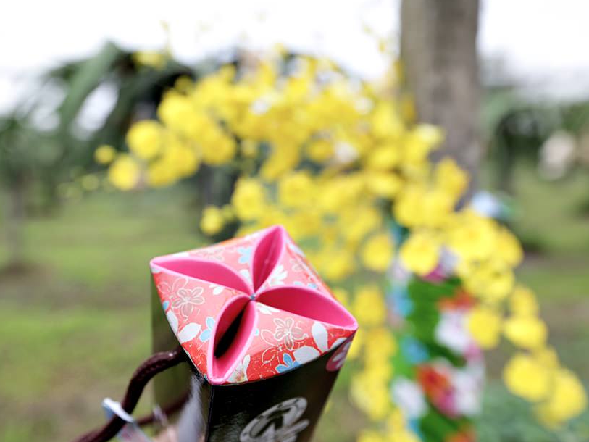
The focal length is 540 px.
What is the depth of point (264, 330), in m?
0.281
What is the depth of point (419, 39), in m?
0.544
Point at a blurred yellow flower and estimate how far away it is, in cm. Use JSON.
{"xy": [563, 399], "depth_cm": 52.4}
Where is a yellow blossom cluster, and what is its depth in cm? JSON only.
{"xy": [343, 211], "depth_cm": 50.8}
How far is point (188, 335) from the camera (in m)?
0.287
